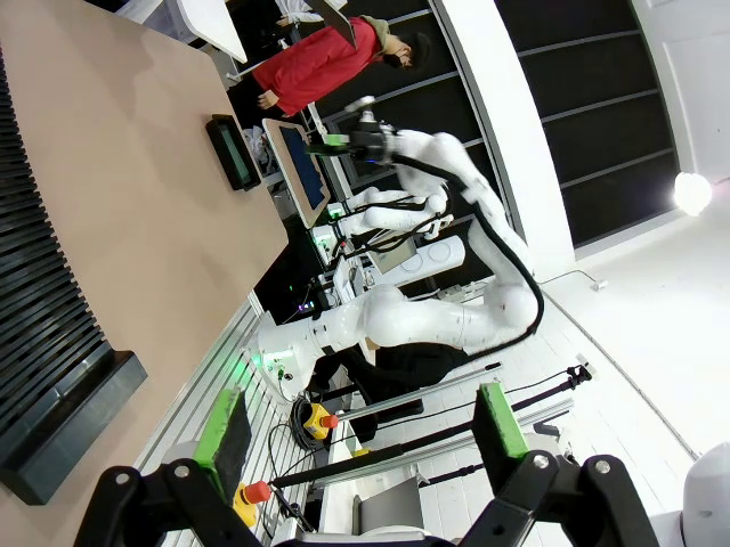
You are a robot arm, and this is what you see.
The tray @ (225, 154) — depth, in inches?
33 inches.
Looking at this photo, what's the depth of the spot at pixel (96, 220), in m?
0.40 metres.
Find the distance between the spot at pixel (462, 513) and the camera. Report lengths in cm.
256 centimetres.
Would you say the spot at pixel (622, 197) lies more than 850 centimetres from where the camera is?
No.
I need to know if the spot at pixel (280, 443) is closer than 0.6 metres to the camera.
No.
